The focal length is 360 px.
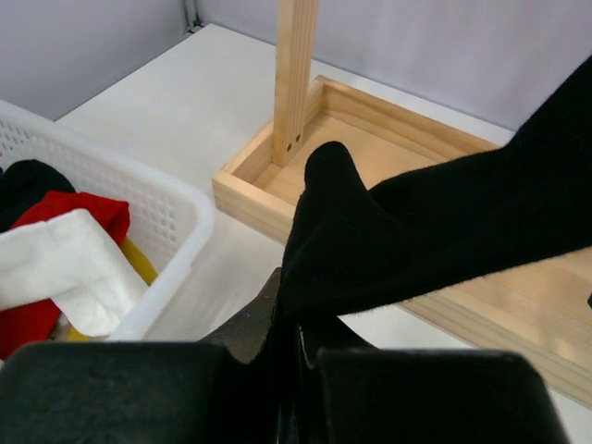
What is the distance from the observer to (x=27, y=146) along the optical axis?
1.128 feet

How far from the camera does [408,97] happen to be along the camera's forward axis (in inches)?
22.65

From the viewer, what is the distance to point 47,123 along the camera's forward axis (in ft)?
1.065

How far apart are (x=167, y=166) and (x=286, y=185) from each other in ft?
0.491

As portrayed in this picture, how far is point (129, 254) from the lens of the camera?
331mm

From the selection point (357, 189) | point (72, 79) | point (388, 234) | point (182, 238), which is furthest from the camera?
point (72, 79)

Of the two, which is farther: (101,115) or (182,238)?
(101,115)

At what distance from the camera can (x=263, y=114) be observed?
1.713ft

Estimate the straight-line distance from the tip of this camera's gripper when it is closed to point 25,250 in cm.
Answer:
21.0

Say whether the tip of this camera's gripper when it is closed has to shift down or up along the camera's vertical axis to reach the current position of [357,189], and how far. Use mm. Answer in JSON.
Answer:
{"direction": "up", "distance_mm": 32}

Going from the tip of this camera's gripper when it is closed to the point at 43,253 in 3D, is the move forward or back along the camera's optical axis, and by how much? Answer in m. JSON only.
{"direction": "forward", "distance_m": 0.104}

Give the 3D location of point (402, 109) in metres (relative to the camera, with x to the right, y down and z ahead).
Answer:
(0.137, -0.148, 0.461)

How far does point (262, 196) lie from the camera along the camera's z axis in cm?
36.2

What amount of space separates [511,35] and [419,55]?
0.126 metres

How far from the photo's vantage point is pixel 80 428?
2.9 centimetres

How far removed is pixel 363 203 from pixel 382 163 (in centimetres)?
37.3

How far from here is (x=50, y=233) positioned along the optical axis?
249 mm

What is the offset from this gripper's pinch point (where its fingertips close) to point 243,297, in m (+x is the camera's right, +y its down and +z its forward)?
(-0.047, 0.050, 0.203)

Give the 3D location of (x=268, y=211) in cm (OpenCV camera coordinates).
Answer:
(-2.7, -1.4, 36.1)

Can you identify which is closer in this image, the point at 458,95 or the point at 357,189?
the point at 357,189

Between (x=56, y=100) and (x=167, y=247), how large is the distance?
1.285 ft

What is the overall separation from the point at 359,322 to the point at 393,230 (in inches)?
10.27

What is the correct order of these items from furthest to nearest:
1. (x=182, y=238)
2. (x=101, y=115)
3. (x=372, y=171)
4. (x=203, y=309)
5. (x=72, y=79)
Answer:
(x=72, y=79) > (x=101, y=115) > (x=372, y=171) > (x=203, y=309) > (x=182, y=238)

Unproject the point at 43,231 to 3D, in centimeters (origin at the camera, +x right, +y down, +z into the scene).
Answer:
(-17.4, 0.5, 24.7)

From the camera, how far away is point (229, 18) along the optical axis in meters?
0.680

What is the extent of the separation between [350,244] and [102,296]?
226mm

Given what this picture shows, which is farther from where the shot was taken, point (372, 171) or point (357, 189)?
point (372, 171)
